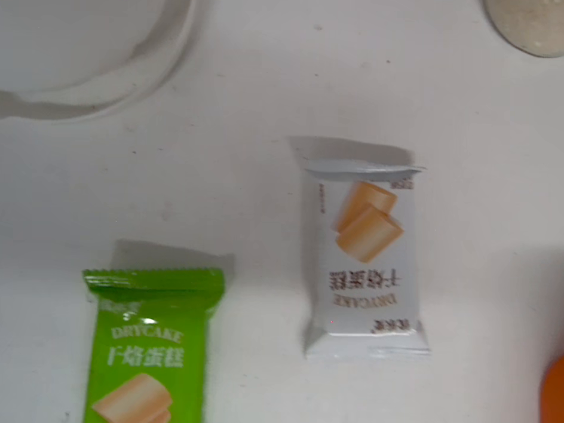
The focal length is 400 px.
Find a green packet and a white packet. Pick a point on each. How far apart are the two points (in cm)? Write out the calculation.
Green packet: at (149, 367), depth ≈ 16.0 cm
White packet: at (365, 254), depth ≈ 17.3 cm
Gap in the image plane ≈ 9.6 cm
Depth gap = 17.3 − 16.0 = 1.3 cm
Distance = √(gap in the image plane² + depth gap²) = √(9.6² + 1.3²) = 9.7 cm
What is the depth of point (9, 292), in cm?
17.1
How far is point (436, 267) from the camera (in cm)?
18.9
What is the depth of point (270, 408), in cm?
17.6
